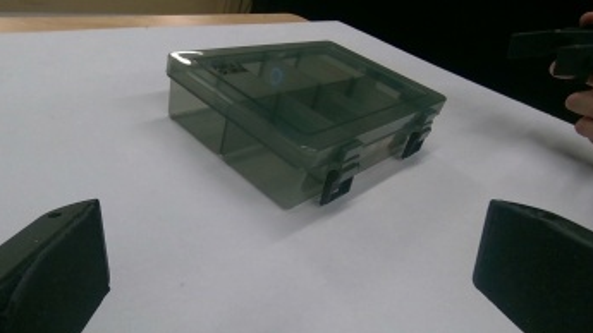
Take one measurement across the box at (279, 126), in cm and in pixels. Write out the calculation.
Physical size ~ 19.8 cm
Edges: (189, 132), (436, 116)
Apparent size = sqrt((436 - 189)**2 + (132 - 116)**2) = 248 px
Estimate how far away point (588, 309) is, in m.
0.070
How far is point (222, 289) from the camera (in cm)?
17.5
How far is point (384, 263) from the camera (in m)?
0.213
